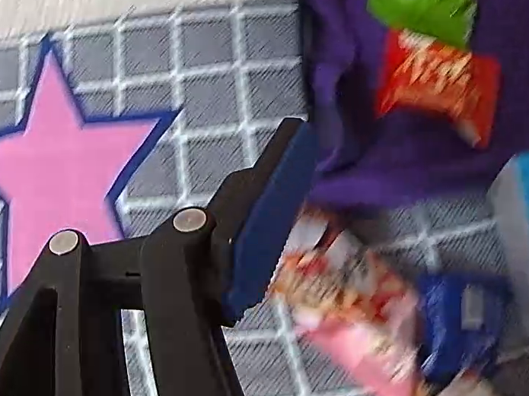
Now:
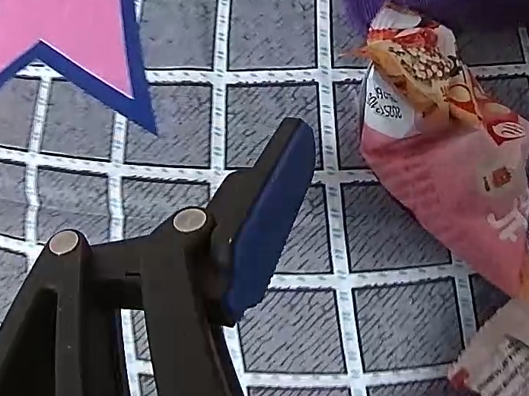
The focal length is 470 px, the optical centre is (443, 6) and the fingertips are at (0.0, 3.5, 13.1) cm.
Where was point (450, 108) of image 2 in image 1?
[337, 314]
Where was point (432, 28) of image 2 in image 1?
[327, 247]
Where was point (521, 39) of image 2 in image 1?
[416, 216]
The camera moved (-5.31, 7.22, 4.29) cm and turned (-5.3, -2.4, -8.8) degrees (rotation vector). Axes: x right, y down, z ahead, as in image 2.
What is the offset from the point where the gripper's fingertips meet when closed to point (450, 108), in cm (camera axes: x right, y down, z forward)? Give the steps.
Match in image 1: (337, 314)
Lens distortion: too large to triangulate
Depth by eye ≈ 12.2 cm
Right of the camera = (x - centre x) × depth / focal length = (450 - 443) × 12.2 / 470 = 0.2 cm
Down from the camera = (y - centre y) × depth / focal length = (108 - 6) × 12.2 / 470 = 2.6 cm
From the fingertips = (right, down, depth) - fingertips = (0.2, 2.6, 12.2) - (0.0, 3.5, 13.1) = (0.2, -0.9, -0.9) cm
Between the fingers? yes
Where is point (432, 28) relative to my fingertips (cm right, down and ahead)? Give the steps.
Match in image 1: (327, 247)
Lens distortion: too large to triangulate
Depth by eye ≈ 14.1 cm
Right of the camera = (x - centre x) × depth / focal length = (432 - 443) × 14.1 / 470 = -0.3 cm
Down from the camera = (y - centre y) × depth / focal length = (28 - 6) × 14.1 / 470 = 0.7 cm
From the fingertips = (right, down, depth) - fingertips = (-0.3, 0.7, 14.1) - (0.0, 3.5, 13.1) = (-0.3, -2.8, 1.0) cm
Between the fingers? no
